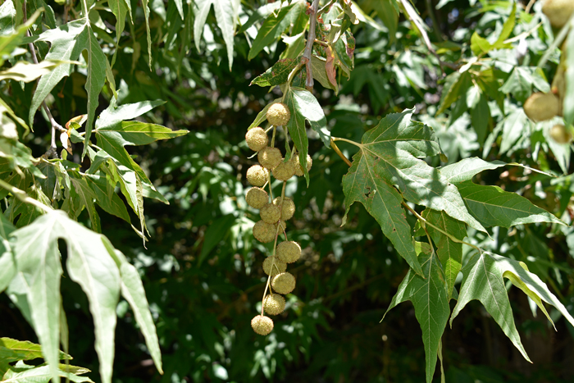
[INFO] object length the hanging seed ball cluster at (273, 214) (centimetres): 23.3
[INFO] measured depth of the small green leaflet at (298, 118) (centimetres): 64.0
[INFO] grip width for the yellowish green fruit at (542, 107) (centimetres): 2.5
